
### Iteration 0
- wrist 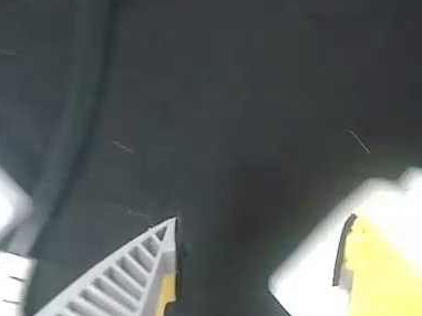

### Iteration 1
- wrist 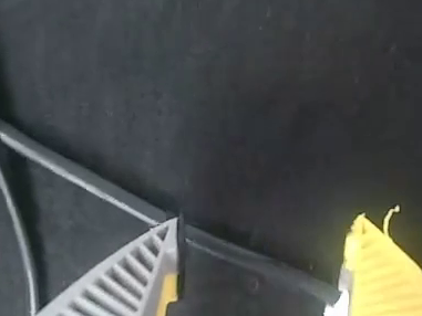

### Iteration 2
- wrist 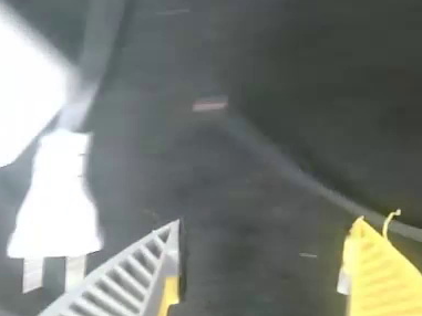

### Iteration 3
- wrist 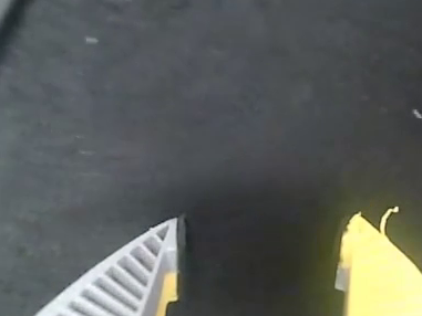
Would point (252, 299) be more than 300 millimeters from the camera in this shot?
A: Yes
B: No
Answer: B
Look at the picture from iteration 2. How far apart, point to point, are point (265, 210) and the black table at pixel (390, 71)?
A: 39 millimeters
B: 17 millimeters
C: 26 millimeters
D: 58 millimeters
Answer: D
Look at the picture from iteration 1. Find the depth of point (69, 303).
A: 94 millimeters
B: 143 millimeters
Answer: A
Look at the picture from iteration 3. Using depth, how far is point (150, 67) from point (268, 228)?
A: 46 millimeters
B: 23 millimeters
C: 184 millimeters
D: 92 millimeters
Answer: A
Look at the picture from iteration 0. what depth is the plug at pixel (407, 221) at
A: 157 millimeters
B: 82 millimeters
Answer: A
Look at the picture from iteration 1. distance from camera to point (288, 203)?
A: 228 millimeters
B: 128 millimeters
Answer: B
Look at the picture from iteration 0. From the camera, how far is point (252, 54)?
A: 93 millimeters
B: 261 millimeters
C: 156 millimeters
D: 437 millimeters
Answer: C
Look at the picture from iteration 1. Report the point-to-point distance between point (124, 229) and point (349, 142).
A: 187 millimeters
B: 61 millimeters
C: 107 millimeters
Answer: B
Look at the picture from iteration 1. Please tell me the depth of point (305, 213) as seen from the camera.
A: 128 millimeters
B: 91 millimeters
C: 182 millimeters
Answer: A
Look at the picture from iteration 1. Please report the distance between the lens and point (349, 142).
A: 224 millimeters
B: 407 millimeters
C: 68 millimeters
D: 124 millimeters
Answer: D
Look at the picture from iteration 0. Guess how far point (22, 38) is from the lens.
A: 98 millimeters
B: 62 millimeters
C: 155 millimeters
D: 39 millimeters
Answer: C
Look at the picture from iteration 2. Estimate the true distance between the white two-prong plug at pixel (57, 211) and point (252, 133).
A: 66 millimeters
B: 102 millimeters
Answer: A
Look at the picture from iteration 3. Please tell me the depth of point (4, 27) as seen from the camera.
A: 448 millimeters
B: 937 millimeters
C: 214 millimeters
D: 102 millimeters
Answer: D
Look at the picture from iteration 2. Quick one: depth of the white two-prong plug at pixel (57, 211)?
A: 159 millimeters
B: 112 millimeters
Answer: A
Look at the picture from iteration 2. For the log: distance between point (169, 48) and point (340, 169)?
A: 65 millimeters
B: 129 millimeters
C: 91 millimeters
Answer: A
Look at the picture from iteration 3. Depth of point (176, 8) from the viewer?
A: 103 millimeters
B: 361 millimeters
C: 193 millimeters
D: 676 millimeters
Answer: A
